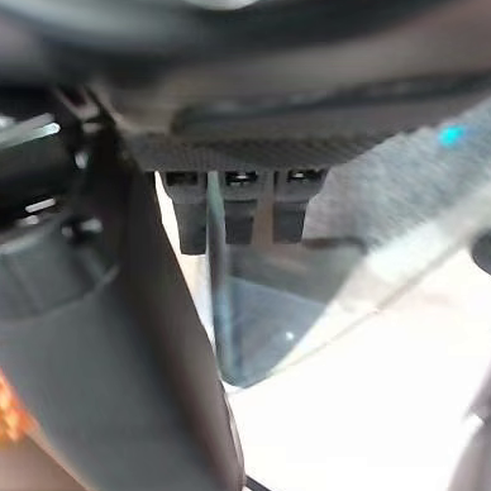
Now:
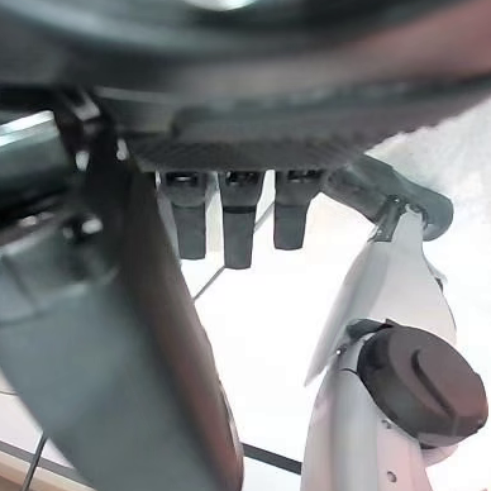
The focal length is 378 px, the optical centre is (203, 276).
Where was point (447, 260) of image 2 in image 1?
out of view
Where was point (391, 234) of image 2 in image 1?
out of view
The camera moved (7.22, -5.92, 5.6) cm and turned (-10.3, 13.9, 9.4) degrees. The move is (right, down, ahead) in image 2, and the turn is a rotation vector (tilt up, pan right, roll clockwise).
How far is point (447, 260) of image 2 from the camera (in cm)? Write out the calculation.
In image 1: out of view, so can't triangulate
Depth by eye ~ 57.6 cm
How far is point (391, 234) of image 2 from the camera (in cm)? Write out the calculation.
In image 1: out of view, so can't triangulate
Depth by eye ~ 44.7 cm
